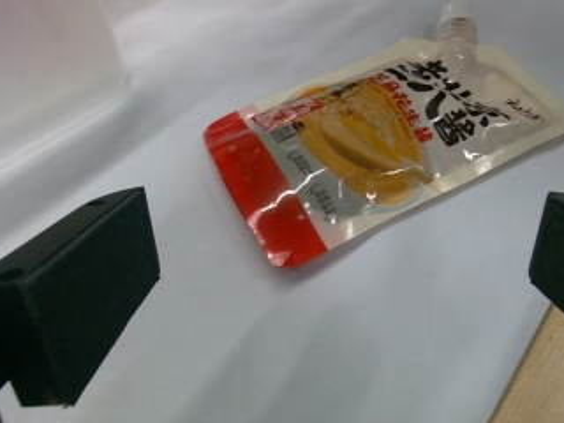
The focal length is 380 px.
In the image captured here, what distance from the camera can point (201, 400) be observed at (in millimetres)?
130

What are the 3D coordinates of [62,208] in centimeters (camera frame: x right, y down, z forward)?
(-9.6, -0.1, 17.7)

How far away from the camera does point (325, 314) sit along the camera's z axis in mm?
141

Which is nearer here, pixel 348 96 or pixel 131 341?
pixel 131 341

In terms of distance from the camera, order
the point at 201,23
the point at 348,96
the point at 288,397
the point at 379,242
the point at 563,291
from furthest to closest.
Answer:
the point at 201,23
the point at 348,96
the point at 379,242
the point at 288,397
the point at 563,291

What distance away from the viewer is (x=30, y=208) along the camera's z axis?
179 millimetres

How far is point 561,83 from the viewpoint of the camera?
199mm

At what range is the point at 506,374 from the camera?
0.124 meters

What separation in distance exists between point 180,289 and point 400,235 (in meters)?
0.091

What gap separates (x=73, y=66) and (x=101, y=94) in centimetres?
2.3

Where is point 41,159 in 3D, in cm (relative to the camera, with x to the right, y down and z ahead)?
(-11.5, -2.5, 19.5)

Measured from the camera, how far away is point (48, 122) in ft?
0.641

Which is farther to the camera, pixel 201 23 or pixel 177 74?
pixel 201 23

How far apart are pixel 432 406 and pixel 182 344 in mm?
89

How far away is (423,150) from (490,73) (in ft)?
0.220

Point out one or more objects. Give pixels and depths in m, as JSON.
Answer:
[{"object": "spouted sauce pouch", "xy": [385, 140], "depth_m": 0.163}]

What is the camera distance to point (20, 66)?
16.9cm

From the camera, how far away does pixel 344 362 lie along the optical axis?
0.431 ft
